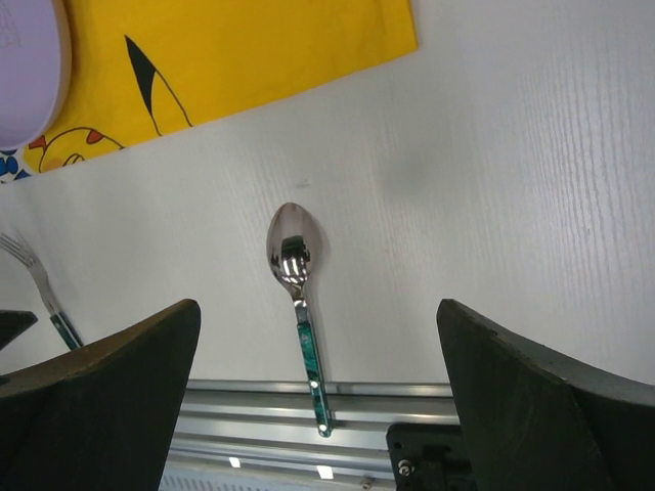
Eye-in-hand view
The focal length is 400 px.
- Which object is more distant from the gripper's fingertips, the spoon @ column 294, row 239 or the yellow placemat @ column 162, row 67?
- The yellow placemat
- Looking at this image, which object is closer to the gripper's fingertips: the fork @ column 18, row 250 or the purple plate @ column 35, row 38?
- The purple plate
